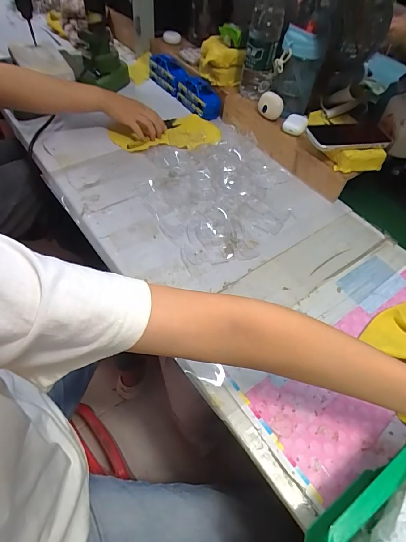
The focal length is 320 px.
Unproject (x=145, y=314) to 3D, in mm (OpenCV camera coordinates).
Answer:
(-41, 31, 234)

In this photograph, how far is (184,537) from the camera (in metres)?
0.49

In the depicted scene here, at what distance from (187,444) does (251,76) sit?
1.02m

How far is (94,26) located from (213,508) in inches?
39.59

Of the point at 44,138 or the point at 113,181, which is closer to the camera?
the point at 113,181

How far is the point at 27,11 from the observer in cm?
65.3

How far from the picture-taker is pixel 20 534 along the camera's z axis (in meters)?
0.32

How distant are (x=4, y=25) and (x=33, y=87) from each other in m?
0.70

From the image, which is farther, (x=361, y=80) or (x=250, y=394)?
(x=361, y=80)

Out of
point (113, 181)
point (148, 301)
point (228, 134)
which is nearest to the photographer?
point (148, 301)

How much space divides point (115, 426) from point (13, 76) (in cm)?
98.8

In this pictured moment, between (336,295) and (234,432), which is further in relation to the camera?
(336,295)

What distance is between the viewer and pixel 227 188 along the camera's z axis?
24.36 inches

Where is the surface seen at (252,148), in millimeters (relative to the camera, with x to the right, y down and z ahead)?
(108, -264, 697)

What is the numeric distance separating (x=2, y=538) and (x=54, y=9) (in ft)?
4.30

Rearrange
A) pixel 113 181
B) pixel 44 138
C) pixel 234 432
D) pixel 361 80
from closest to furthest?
1. pixel 234 432
2. pixel 113 181
3. pixel 44 138
4. pixel 361 80

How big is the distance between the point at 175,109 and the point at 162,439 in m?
0.96

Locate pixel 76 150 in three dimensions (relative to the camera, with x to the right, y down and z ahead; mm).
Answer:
(-254, -242, 655)

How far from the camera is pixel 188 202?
0.60 meters

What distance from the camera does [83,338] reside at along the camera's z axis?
8.66 inches

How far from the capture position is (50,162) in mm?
638

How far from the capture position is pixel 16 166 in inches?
30.26

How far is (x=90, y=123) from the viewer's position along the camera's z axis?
696 millimetres
